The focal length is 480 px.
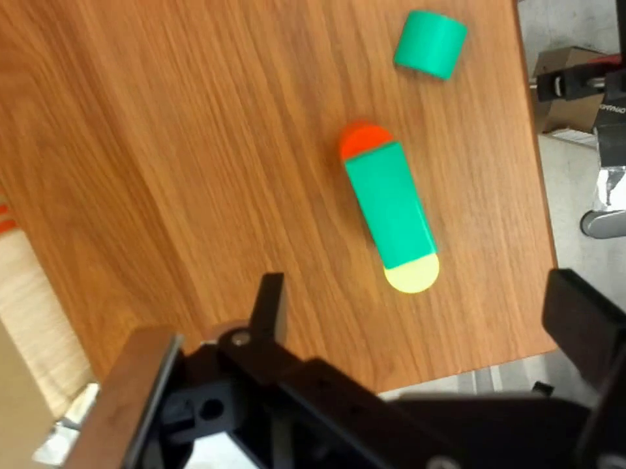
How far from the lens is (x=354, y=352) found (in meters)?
0.37

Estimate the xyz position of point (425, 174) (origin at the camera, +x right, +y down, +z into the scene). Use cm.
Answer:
(7.7, -4.1, 32.2)

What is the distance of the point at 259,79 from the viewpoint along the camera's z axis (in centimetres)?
31.1

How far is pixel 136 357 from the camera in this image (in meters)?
0.11

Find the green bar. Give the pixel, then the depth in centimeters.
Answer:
(392, 205), 27.4 centimeters

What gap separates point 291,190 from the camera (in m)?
0.33

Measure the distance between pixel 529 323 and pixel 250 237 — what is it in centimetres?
21.8

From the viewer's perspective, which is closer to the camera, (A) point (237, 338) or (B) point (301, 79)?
(A) point (237, 338)

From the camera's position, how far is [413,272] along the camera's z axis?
29.0 centimetres

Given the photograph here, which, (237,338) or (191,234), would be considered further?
(191,234)

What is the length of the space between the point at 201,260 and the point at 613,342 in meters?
0.28

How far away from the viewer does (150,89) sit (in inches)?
12.54

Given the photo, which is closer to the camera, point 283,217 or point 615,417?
point 615,417

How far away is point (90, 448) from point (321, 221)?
26.4cm

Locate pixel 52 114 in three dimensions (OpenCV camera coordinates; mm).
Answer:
(-172, -80, 328)

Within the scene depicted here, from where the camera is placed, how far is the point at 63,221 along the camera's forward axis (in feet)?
1.15

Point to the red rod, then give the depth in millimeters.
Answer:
(364, 139), 297 millimeters

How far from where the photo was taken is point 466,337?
0.36 meters

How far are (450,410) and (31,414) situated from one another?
1.145 feet

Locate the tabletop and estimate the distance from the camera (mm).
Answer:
(245,162), 329 mm
